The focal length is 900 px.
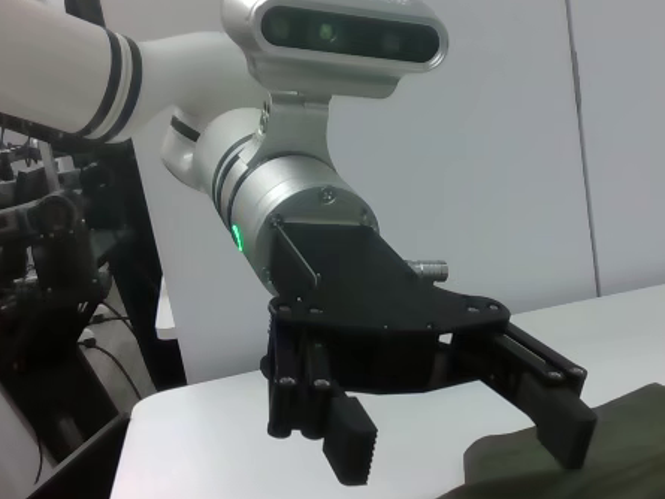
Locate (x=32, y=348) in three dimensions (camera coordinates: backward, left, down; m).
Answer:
(-1.577, 0.511, 0.170)

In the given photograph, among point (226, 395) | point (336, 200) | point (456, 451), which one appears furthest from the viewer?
point (226, 395)

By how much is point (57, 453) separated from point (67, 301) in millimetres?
377

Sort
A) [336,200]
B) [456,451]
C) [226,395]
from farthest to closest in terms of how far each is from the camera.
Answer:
[226,395], [456,451], [336,200]

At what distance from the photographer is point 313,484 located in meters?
0.580

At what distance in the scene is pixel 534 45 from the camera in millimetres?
812

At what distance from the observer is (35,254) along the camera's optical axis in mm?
1429

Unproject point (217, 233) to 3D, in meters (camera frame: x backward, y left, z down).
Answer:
(-0.820, 0.103, -0.014)

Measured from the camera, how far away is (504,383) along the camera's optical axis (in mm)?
342

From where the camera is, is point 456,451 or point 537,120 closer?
point 456,451

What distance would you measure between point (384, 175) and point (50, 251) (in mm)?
786

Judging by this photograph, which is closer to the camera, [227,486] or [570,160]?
[227,486]

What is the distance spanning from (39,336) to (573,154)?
3.404 feet

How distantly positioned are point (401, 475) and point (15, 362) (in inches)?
46.04

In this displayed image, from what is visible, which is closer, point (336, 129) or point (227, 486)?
point (227, 486)

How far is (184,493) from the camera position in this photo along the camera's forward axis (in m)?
0.602

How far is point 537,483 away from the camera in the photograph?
0.514m

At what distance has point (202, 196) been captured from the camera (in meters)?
0.811

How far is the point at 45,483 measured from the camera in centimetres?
66.6

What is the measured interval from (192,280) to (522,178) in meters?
0.318

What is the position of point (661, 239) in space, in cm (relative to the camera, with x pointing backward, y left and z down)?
(-86.3, -31.7, -0.9)

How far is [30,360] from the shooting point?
1.601m

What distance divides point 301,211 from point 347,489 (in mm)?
234
